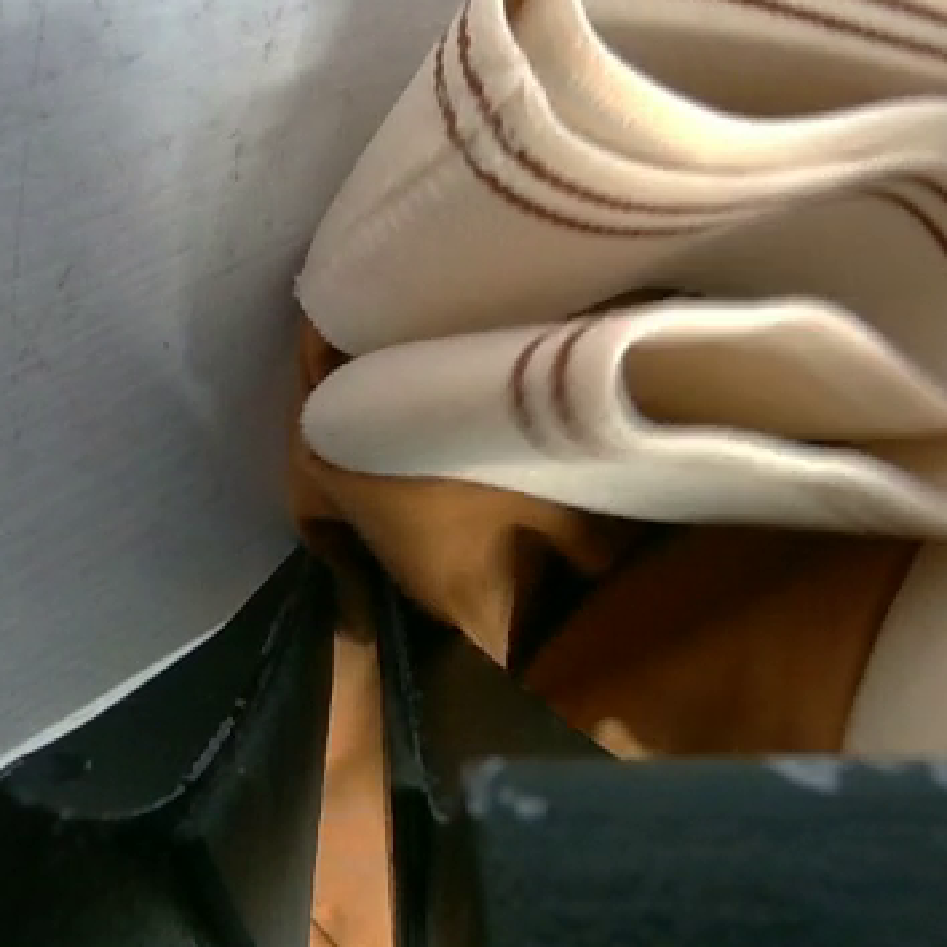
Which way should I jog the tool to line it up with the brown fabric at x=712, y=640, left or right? Right.
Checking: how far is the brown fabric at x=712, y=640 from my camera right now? Around 12.2 cm.
